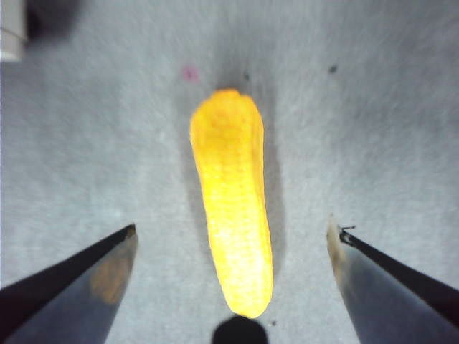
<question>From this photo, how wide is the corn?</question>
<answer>Width-wise, the corn comes in at 34 mm.</answer>
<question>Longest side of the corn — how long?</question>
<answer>The estimated length of the corn is 128 mm.</answer>
